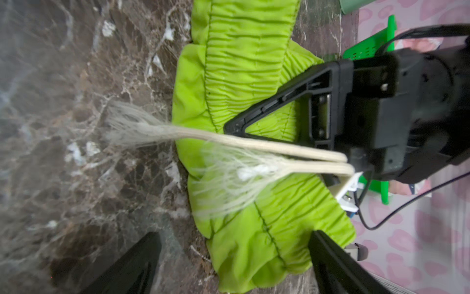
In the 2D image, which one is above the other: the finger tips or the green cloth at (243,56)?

the green cloth at (243,56)

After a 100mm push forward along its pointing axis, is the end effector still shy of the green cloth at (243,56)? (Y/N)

N

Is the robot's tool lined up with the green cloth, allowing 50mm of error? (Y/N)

N

